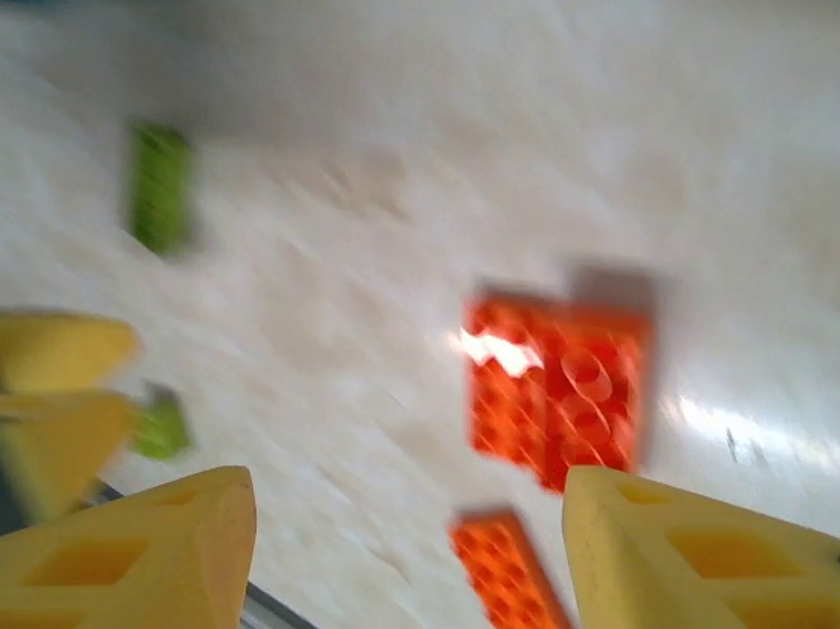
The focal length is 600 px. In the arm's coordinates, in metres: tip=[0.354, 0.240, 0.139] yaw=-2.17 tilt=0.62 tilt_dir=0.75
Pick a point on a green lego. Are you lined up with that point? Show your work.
Green lego: at (161, 187)
Going straight down, the gripper lands at: (630, 275)
Error right in the picture ≈ -0.220 m
Error up in the picture ≈ 0.010 m
Picture right, in the arm's axes = (cos(yaw), sin(yaw)) = (cos(-2.17), sin(-2.17)) = (-0.564, -0.826)
Picture up, in the arm's axes = (-sin(yaw), cos(yaw)) = (0.826, -0.564)
Move = error right × picture right + error up × picture up = -0.220 × (-0.564, -0.826) + 0.010 × (0.826, -0.564) = (0.132, 0.176) m
Goal = tip + move = (0.354, 0.240) + (0.132, 0.176) = (0.486, 0.416) m
Length of the move = √(0.132² + 0.176²) = 0.220 m
Lined up (within 0.02 m)? 0.220 ≥ 0.02, so no
